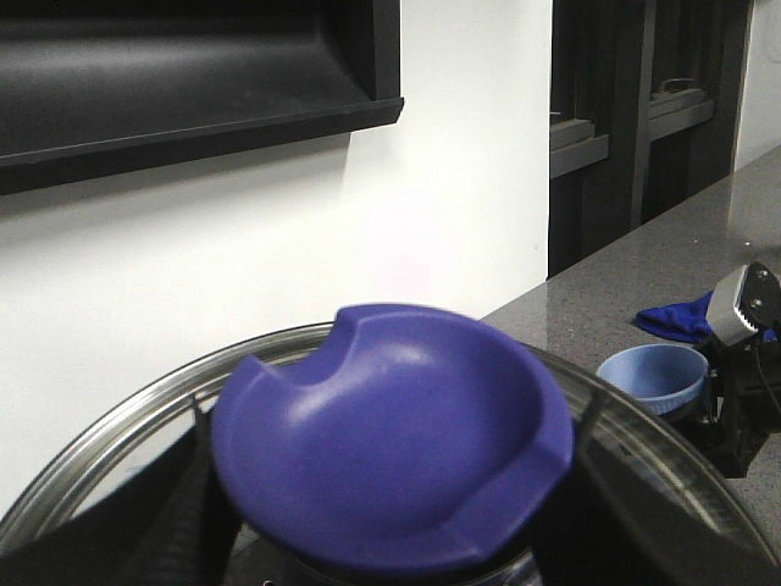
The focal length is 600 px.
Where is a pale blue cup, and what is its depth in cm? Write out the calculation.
Pixel: (663, 375)
Opposite edges: (627, 349), (697, 396)
Size in pixels = √((697 - 627)² + (396 - 349)²) = 84 px
Real size ≈ 6.4 cm
Depth = focal length × real size / size in pixels = 600 × 6.4 / 84 = 45.7 cm
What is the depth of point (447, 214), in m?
0.754
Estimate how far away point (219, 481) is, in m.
0.090
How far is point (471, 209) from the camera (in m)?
0.790
